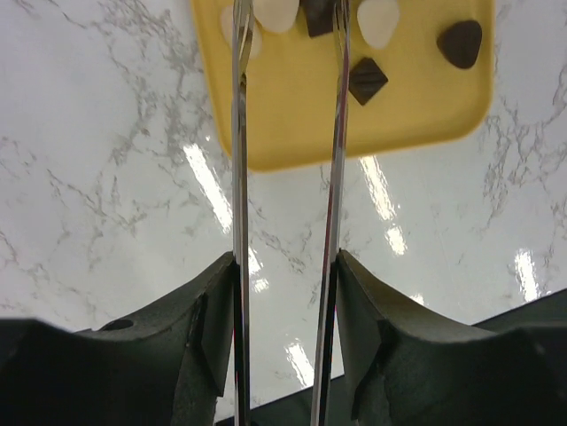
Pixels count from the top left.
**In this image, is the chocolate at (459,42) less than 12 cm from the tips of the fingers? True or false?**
false

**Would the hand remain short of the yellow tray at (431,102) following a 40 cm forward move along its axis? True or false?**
false

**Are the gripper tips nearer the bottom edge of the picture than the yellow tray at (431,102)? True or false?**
true

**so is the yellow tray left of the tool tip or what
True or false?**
false

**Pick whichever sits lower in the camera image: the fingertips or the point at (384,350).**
the point at (384,350)

